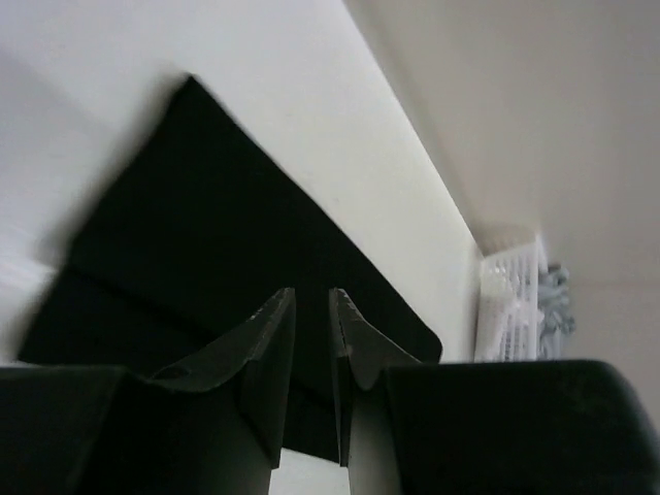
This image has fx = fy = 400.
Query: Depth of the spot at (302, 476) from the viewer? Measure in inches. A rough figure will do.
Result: 13 in
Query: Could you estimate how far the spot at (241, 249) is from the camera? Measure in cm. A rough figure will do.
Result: 28 cm
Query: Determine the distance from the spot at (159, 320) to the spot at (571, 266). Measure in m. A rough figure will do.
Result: 0.84 m
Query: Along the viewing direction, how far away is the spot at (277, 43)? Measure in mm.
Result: 330 mm
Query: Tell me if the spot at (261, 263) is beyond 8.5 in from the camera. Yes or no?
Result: Yes
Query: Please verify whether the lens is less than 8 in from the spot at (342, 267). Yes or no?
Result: No
